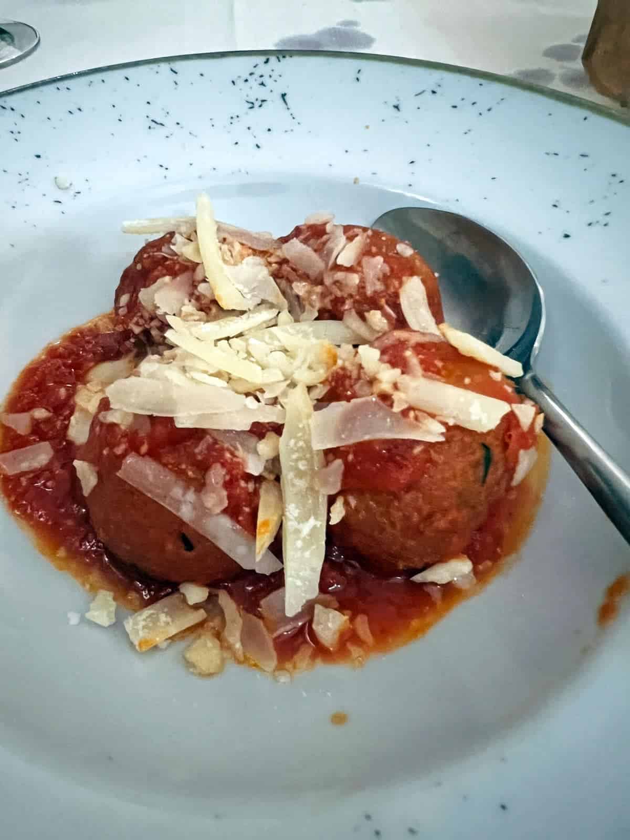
### For a two-finger grasp, how wide is the shaved parmesan cheese at pixel (302, 504)? In mm, please. Leave out the unit.
8

### teleop here, will the meatball at pixel (426, 474) fit between the pads at 19 millimeters open?
Nope

### Estimate the distance that separates the cheese crumb at pixel (445, 571) and the shaved parmesan cheese at pixel (302, 504). In mm, please. Leave out the unit.
37

### Need to know how long the cheese crumb at pixel (445, 571) is before moving on. In mm, please. Leave out the unit.
13

### How far off is the meatball at pixel (426, 474) from whoever took this picture? In mm, please. Leave out the unit.
189

